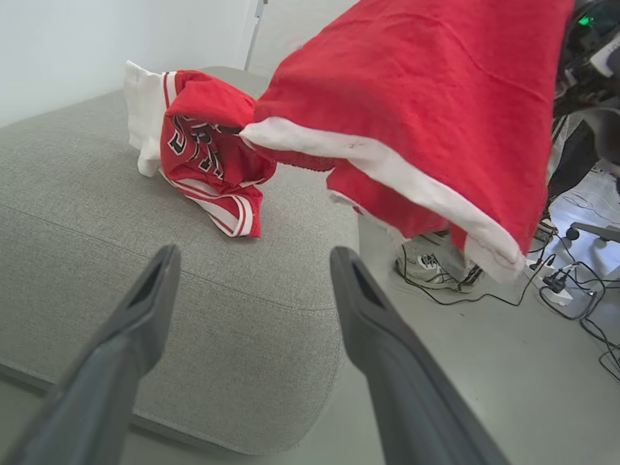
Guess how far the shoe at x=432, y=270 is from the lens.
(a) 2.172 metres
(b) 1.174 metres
b
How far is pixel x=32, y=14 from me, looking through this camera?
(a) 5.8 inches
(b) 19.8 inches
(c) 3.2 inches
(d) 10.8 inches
b
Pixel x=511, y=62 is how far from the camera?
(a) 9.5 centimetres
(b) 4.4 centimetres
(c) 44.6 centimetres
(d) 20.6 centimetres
d
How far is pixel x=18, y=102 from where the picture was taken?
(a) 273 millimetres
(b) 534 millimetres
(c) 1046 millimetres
b
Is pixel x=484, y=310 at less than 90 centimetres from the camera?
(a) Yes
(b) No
b
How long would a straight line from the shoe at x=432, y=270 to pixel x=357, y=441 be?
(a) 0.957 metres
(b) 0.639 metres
b
